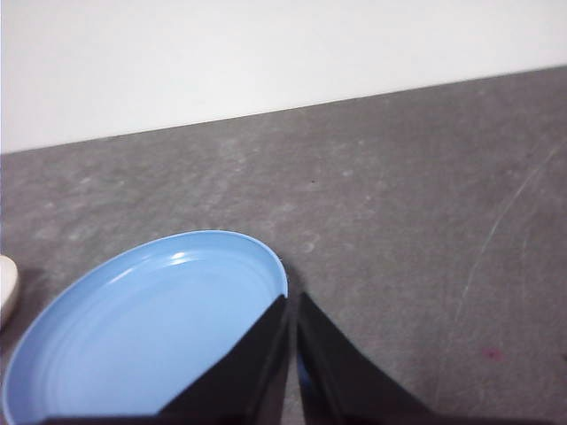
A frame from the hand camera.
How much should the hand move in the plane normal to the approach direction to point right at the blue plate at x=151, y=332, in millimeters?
left: 107, down: 124
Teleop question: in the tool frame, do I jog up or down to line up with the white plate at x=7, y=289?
down
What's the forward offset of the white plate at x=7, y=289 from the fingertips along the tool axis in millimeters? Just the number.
212
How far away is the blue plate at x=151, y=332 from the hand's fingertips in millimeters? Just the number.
220
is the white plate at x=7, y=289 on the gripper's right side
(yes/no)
No.
